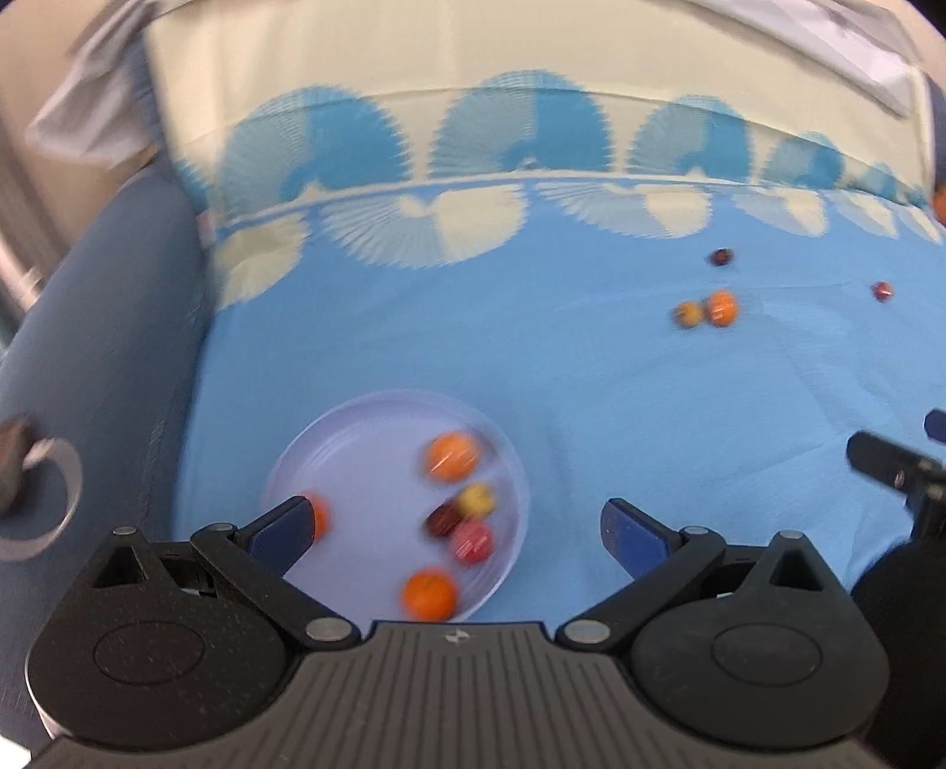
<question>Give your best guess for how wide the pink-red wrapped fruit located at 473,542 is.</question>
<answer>I'd estimate 3.1 centimeters.</answer>
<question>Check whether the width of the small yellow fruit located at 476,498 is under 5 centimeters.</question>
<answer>Yes</answer>
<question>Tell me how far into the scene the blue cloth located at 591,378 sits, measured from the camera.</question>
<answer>The blue cloth located at 591,378 sits about 39.5 centimeters away.</answer>
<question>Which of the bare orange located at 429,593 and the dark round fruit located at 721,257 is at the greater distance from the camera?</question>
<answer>The dark round fruit is the farther one.</answer>
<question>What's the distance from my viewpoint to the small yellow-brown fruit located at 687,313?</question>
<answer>I'd estimate 41.6 centimeters.</answer>
